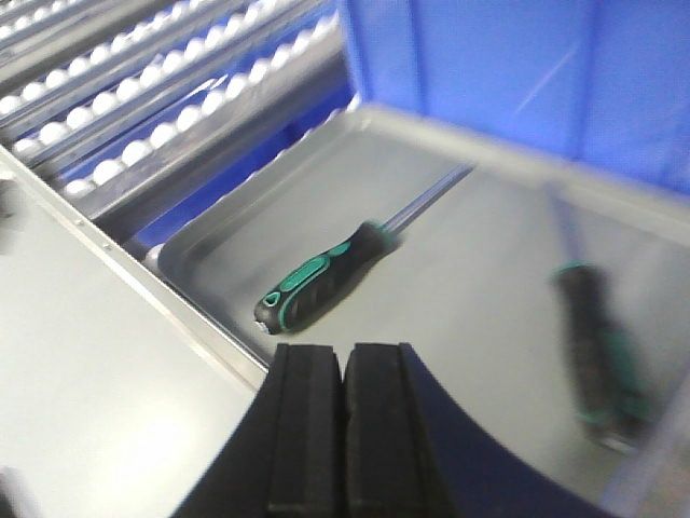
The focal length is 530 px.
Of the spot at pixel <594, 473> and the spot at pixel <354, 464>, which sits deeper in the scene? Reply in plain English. The spot at pixel <594, 473> is deeper.
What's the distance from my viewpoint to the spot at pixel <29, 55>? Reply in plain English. I'd estimate 775 mm.
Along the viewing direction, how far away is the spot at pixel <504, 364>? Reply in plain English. Somewhere near 322 mm.
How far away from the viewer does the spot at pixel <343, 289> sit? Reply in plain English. Close to 386 mm.
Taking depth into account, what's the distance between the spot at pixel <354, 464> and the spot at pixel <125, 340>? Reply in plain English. Best guess: 363 mm.
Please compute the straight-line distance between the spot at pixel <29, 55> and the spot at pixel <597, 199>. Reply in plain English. That's roughly 780 mm.
